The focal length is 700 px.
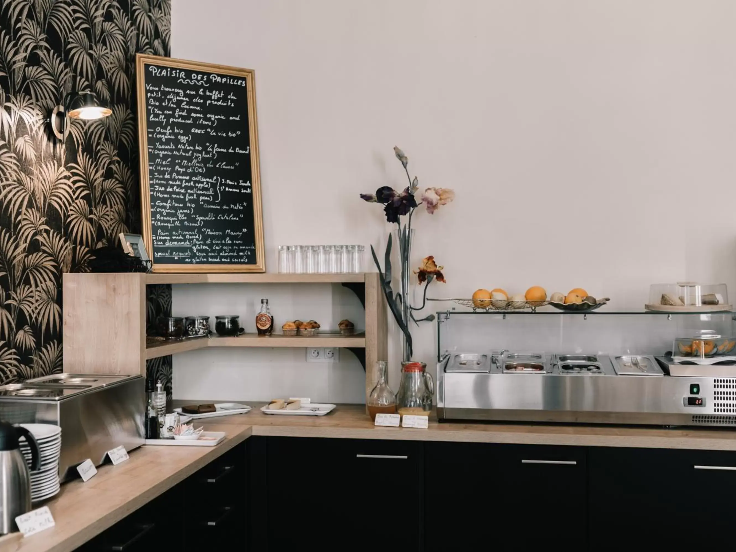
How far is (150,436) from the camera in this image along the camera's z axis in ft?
8.00

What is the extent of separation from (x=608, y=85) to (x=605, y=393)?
1327 millimetres

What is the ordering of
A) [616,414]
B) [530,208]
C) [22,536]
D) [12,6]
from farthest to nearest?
[530,208] → [616,414] → [12,6] → [22,536]

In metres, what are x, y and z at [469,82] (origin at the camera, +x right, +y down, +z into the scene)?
(0.45, -0.86, 3.11)

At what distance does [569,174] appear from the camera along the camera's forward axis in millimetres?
3030

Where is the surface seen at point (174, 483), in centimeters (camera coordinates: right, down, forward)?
(-58, 62, 209)

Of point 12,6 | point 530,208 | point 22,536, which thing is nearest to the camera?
point 22,536

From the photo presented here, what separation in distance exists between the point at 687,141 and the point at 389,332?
4.92 feet

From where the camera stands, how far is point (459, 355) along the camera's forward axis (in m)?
2.87

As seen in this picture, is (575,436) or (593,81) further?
(593,81)

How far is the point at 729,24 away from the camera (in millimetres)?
2917

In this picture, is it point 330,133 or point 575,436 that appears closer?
point 575,436

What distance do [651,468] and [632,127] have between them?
142 cm

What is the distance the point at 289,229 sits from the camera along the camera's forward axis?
3.25 metres

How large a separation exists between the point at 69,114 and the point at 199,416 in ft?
4.14

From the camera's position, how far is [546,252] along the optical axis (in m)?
3.04

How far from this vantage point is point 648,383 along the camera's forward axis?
2.57 metres

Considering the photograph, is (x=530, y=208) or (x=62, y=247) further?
(x=530, y=208)

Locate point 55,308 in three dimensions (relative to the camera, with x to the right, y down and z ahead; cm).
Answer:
(-109, 11, 243)

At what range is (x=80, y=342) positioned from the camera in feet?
8.12

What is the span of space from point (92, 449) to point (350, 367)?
133 centimetres

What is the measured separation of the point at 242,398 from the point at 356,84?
1548 mm

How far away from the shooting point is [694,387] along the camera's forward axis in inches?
100
